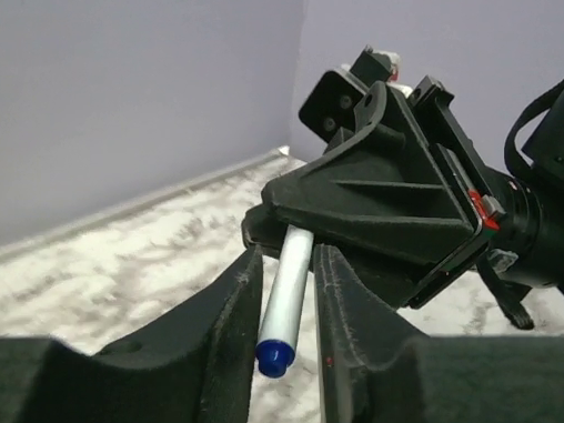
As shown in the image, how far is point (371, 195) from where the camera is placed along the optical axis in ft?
0.60

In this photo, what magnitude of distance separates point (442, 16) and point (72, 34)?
1.825 feet

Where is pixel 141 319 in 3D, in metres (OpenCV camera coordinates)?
(-0.162, 0.125, 0.574)

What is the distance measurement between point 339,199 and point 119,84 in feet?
2.02

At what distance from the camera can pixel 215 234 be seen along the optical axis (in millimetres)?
737

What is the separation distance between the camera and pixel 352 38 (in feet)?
2.91

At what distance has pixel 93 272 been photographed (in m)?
0.64

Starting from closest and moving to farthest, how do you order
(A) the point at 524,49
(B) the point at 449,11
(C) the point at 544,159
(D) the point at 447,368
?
(D) the point at 447,368
(C) the point at 544,159
(A) the point at 524,49
(B) the point at 449,11

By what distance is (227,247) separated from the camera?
0.71m

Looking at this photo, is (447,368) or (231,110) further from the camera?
(231,110)

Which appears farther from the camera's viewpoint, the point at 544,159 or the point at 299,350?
the point at 299,350

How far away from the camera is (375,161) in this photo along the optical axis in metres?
0.21

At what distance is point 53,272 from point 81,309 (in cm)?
8.3

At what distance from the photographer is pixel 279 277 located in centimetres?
14.0

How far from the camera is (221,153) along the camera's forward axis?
3.061 feet

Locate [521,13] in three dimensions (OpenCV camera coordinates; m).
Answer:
(0.357, -0.295, 0.684)

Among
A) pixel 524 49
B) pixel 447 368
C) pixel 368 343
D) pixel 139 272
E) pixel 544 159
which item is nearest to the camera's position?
pixel 447 368

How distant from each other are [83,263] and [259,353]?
0.59 meters

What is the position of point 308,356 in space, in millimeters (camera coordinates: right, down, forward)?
(30, 163, 546)

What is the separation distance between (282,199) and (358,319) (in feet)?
0.25

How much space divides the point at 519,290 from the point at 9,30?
1.959 feet

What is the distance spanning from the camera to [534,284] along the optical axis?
0.26m

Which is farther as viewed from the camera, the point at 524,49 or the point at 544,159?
the point at 524,49
